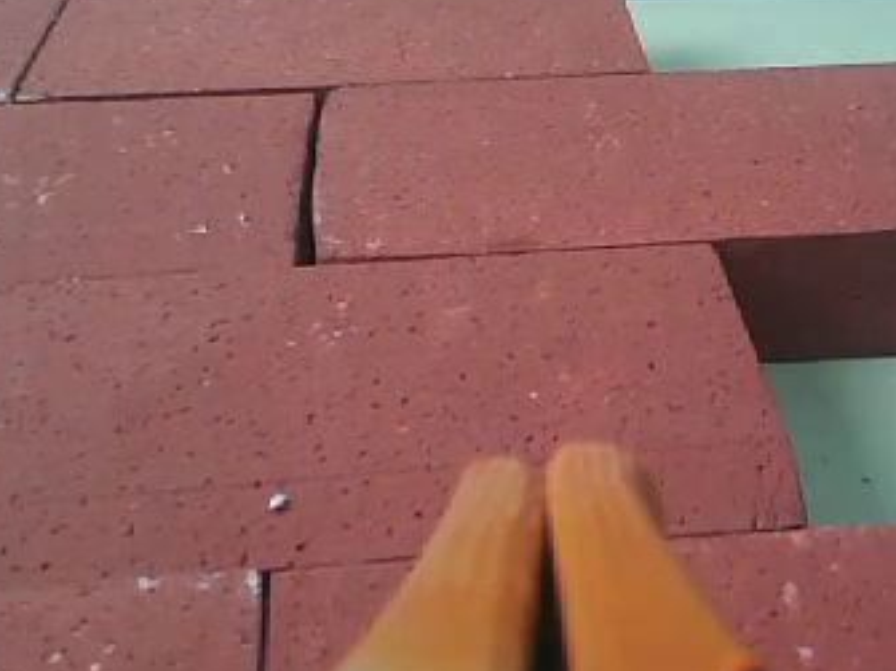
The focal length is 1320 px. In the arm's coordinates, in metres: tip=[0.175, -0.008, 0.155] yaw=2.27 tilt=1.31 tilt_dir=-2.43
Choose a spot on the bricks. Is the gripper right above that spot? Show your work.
Bricks: pixel (295, 380)
Spot straight below the gripper: below the image
Gap right in the image ≈ -0.071 m
Gap up in the image ≈ 0.178 m
Image right, in the arm's axes = (cos(yaw), sin(yaw)) = (cos(2.27), sin(2.27)) = (-0.644, 0.765)
Image up, in the arm's axes = (-sin(yaw), cos(yaw)) = (-0.765, -0.644)
Move = gap right × image right + gap up × image up = -0.071 × (-0.644, 0.765) + 0.178 × (-0.765, -0.644) = (-0.090, -0.169) m
Goal = tip + move = (0.175, -0.008) + (-0.090, -0.169) = (0.085, -0.177) m
Length of the move = √((-0.090)² + (-0.169)²) = 0.191 m
Lined up (within 0.02 m)? 0.191 ≥ 0.02, so no
